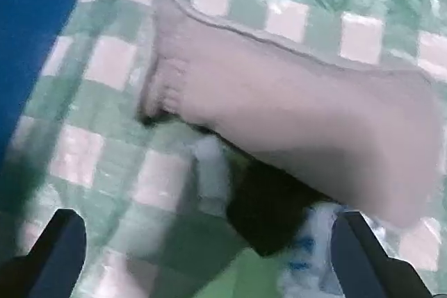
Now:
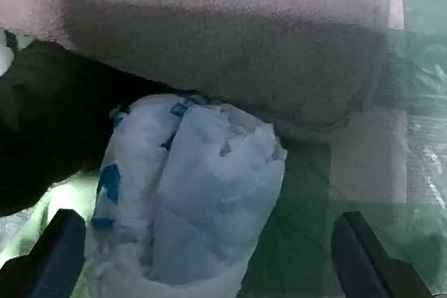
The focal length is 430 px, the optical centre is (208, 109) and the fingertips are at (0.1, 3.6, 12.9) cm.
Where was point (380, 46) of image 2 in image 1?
[432, 183]
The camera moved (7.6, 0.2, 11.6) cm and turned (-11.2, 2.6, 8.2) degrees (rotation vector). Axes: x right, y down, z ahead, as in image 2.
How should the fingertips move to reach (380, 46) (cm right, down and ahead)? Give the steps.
In image 1: (432, 183)
Lens distortion: too large to triangulate
Depth by eye ≈ 13.5 cm
Right of the camera ≈ 5.8 cm
Down from the camera ≈ -2.1 cm
Offset = (right, down, depth) - fingertips = (5.8, -2.1, 13.5) - (0.1, 3.6, 12.9) = (5.7, -5.7, 0.6) cm
Is that point where the fingertips would close? no
